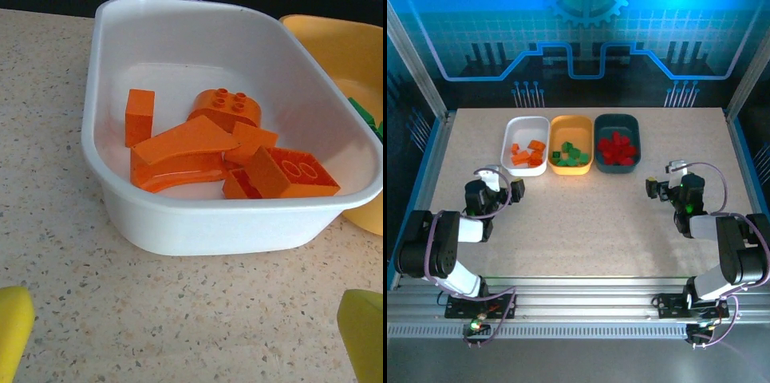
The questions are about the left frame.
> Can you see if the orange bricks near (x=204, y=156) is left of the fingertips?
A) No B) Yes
A) No
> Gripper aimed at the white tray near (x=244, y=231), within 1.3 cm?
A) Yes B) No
B) No
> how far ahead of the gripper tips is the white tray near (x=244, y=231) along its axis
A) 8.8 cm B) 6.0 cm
B) 6.0 cm
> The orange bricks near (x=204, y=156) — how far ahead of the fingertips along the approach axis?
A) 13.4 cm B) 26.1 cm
A) 13.4 cm
